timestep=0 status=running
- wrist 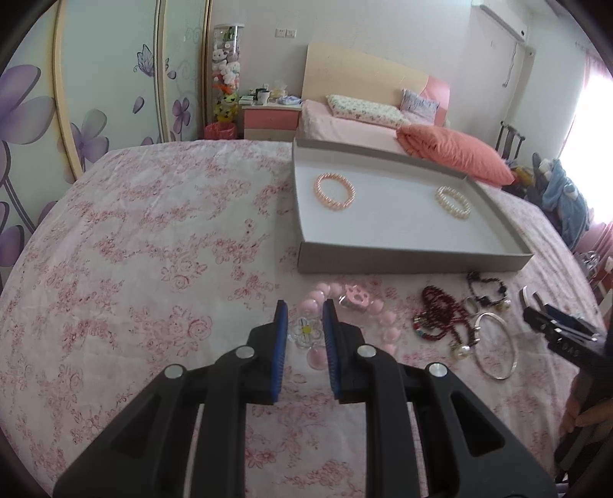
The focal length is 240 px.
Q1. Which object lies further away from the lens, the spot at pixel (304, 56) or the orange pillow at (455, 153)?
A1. The spot at pixel (304, 56).

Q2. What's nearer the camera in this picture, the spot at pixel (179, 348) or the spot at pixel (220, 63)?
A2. The spot at pixel (179, 348).

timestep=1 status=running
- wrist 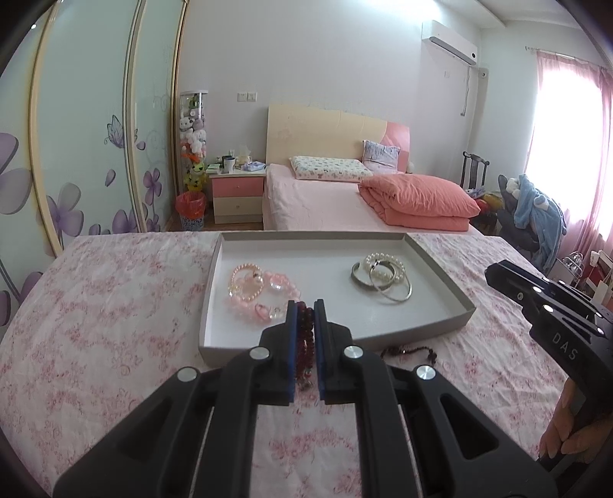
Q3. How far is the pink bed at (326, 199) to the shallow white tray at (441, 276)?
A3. About 119.5 centimeters.

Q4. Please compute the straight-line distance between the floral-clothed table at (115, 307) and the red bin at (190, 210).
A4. About 168.1 centimeters.

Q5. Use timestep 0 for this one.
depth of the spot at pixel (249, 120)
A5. About 162.8 centimeters.

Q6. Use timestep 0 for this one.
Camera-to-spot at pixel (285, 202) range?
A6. About 24.9 centimeters.

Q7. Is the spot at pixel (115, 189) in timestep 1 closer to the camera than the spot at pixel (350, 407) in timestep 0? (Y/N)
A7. N.

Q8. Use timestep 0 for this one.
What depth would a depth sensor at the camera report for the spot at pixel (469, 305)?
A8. About 18.4 centimeters.

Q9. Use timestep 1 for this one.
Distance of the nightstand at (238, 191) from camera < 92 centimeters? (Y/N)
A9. N.

